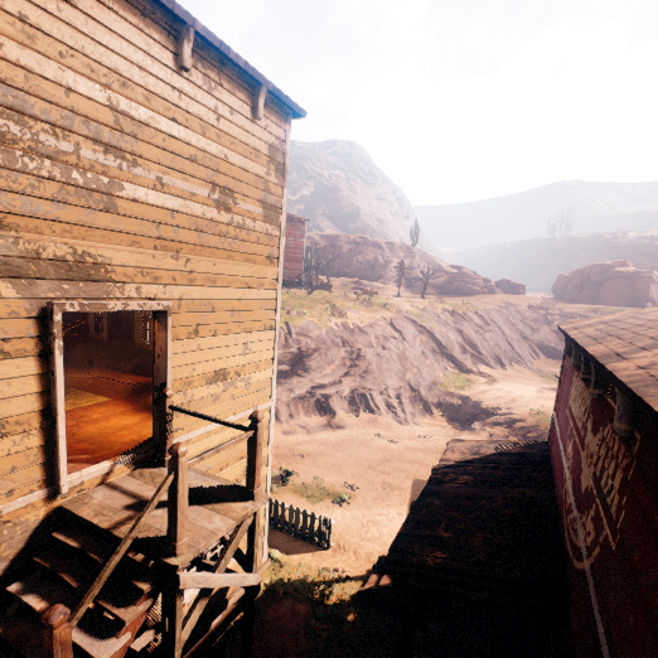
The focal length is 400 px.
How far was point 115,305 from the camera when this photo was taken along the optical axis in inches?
199

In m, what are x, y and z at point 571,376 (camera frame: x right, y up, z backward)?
(4.62, -0.93, -7.99)

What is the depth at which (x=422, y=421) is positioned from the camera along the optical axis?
24.5 meters

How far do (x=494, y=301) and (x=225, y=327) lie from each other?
143ft

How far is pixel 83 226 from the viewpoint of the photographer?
4.72m

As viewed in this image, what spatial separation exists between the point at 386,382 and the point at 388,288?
27.3m

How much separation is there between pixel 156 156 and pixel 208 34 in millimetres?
1957

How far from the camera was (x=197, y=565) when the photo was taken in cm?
583

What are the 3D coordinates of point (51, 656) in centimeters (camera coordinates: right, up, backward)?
(-213, -251, -280)

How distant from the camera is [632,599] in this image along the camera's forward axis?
2791mm

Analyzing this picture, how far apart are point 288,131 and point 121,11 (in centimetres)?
382

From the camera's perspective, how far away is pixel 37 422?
4377 millimetres

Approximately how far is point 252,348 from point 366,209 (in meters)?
68.1

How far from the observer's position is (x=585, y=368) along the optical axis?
5.99m

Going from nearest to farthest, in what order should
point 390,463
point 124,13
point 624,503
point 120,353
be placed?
1. point 624,503
2. point 124,13
3. point 120,353
4. point 390,463

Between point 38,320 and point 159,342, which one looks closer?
point 38,320

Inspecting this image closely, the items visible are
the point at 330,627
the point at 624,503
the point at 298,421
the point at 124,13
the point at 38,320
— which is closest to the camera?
the point at 624,503

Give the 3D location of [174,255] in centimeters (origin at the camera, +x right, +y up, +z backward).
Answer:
(-234, 110, -602)

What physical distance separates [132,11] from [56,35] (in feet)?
4.03

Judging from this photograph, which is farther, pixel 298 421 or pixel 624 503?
pixel 298 421

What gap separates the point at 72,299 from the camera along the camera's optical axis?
4.67 m

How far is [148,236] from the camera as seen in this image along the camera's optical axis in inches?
219

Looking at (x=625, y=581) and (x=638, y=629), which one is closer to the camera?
(x=638, y=629)
